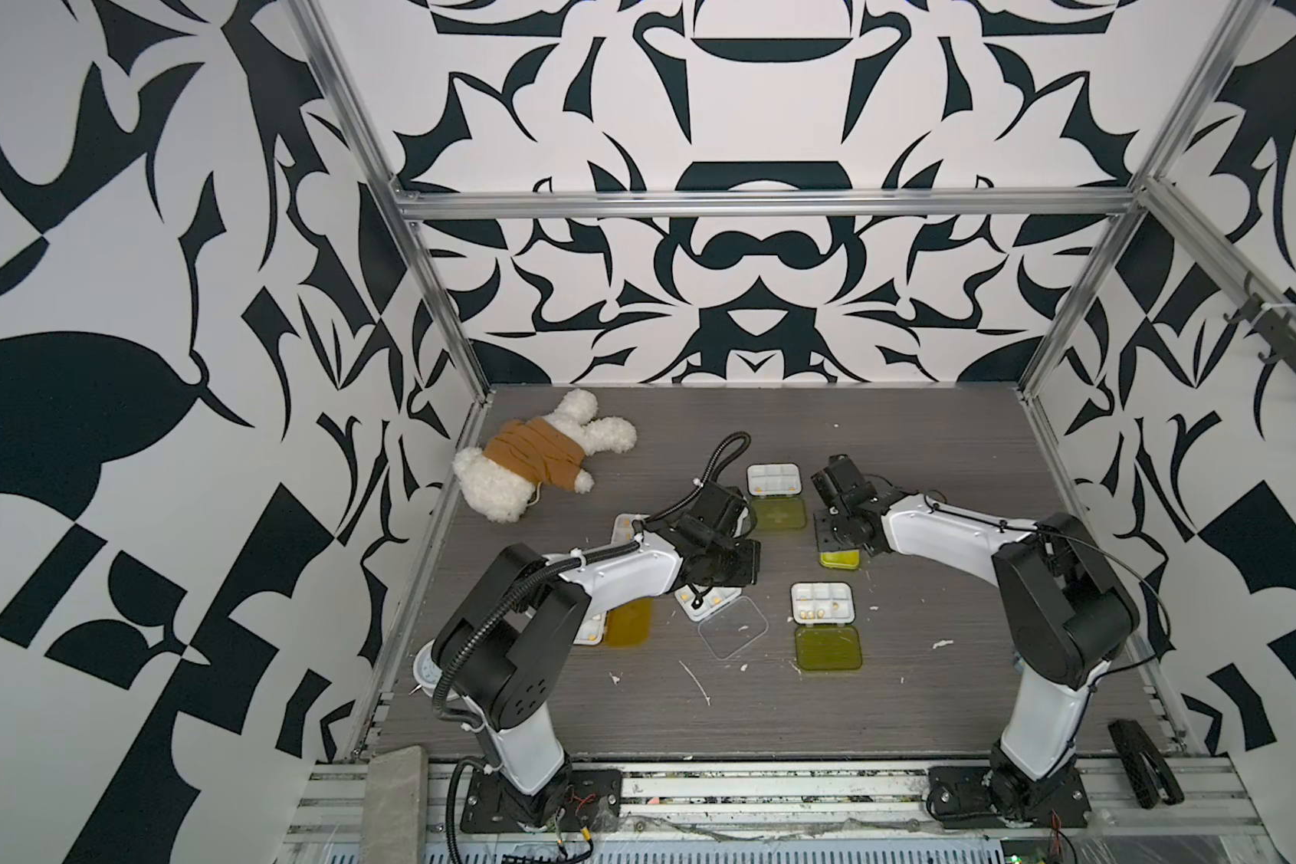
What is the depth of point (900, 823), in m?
0.741
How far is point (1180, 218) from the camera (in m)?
0.833
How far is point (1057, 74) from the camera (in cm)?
82.3
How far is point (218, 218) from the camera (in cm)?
63.8
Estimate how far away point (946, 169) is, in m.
0.929
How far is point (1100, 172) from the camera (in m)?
0.933
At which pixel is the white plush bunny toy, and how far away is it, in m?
(500, 481), 0.976 m
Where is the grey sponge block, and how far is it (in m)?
(392, 829), 0.707 m
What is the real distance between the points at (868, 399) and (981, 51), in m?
0.636
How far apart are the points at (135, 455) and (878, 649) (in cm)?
90.6
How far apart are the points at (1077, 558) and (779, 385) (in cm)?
81.4
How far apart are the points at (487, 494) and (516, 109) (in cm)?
59.4
